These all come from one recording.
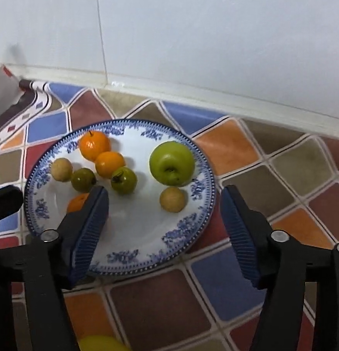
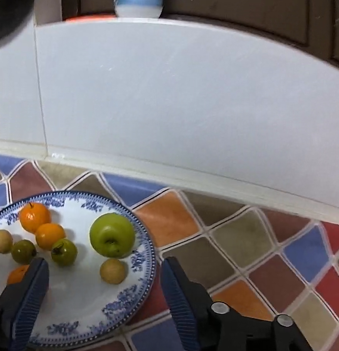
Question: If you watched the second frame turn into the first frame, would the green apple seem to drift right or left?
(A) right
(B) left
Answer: (A)

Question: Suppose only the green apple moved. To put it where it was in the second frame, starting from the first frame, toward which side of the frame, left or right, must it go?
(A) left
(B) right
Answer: (A)

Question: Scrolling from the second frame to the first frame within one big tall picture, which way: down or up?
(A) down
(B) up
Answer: (A)

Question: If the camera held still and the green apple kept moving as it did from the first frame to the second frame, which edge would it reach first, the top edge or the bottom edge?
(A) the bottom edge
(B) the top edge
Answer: (A)

